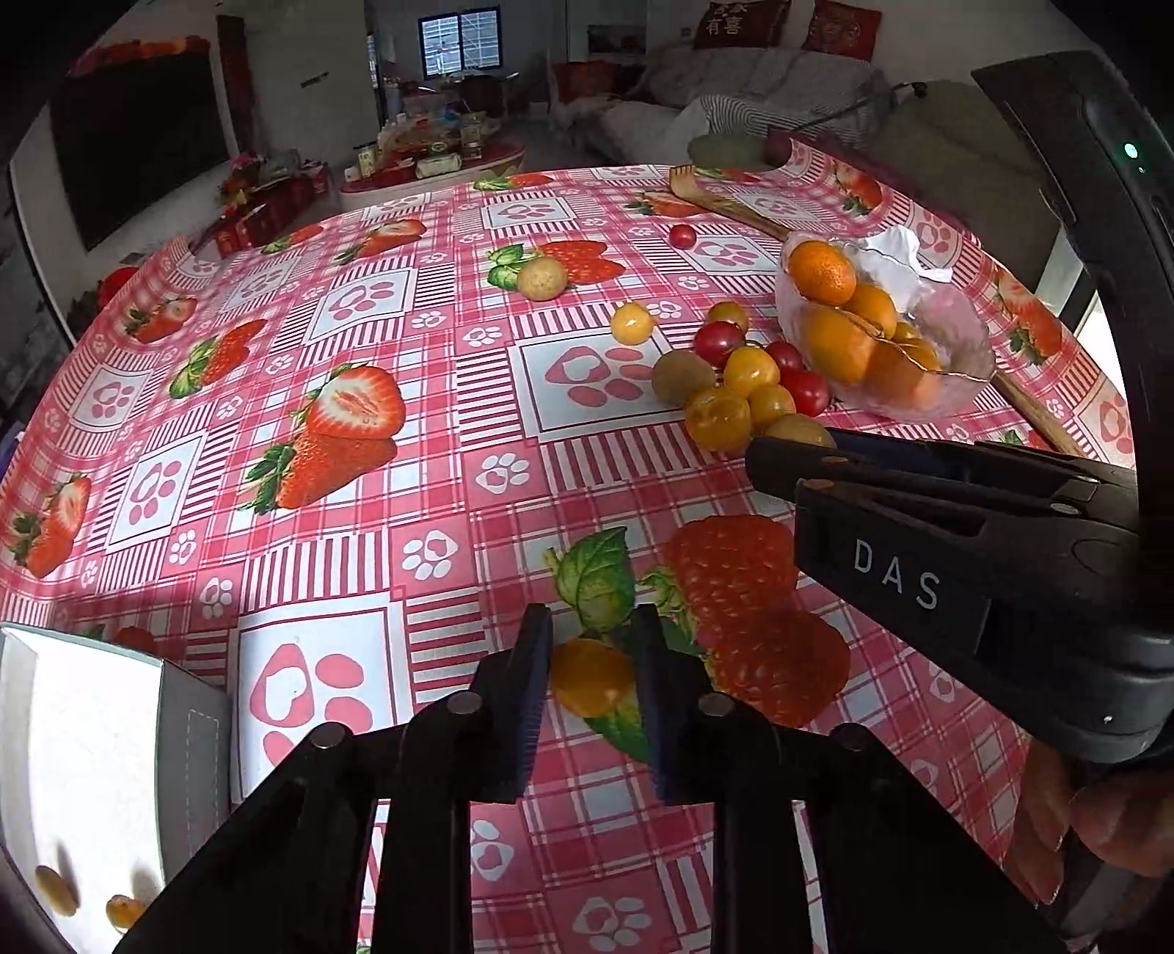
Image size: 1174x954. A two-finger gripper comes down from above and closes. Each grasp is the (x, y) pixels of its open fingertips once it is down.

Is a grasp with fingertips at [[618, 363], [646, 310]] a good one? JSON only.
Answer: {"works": true}

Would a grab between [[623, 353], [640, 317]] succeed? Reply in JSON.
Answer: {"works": true}

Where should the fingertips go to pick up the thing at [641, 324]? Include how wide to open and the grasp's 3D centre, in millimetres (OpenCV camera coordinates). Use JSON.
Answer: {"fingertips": [[602, 324], [661, 344]], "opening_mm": 31, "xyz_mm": [19, -80, 205]}

